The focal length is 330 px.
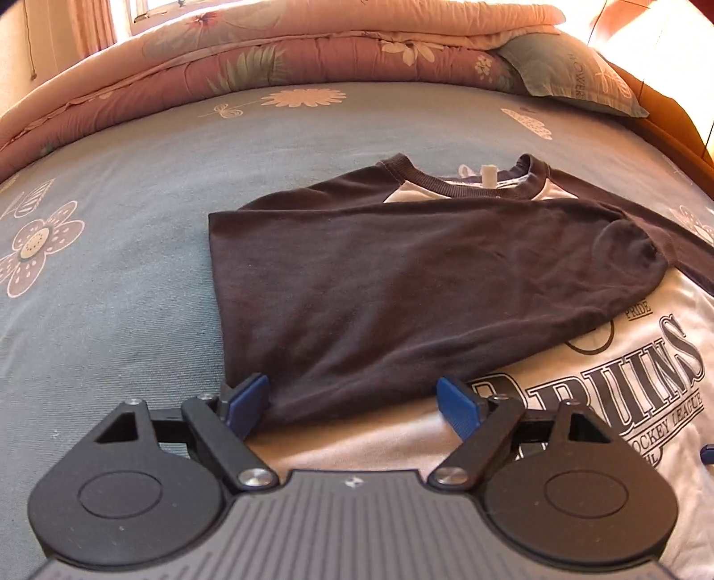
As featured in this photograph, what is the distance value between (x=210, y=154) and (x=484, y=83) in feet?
2.129

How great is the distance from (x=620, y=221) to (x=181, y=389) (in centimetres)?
38.3

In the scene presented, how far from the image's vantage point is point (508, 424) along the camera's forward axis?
0.081 meters

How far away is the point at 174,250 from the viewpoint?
0.232 metres

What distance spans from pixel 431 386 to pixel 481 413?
2.31 inches

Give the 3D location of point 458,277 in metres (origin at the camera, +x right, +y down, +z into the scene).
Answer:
(0.068, -0.016, 0.210)

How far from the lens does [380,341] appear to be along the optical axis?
176 mm

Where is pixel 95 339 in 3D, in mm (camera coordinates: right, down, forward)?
(-176, 26, 175)

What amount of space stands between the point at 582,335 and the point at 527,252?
0.258ft

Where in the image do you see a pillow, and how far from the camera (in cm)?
(571,76), 50.4 cm

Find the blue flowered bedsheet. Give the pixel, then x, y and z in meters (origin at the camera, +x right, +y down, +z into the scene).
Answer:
(112,312), at (-0.171, 0.008, 0.191)

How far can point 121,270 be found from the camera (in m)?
0.219

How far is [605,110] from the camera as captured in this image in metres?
0.575

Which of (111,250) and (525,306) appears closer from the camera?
(525,306)

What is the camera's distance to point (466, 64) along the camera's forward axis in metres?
0.593

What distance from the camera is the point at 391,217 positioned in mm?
252

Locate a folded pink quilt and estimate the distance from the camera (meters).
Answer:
(313,49), 0.545 meters

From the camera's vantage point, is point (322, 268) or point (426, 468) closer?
point (426, 468)

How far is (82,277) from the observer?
0.705 ft

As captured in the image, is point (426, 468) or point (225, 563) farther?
point (426, 468)
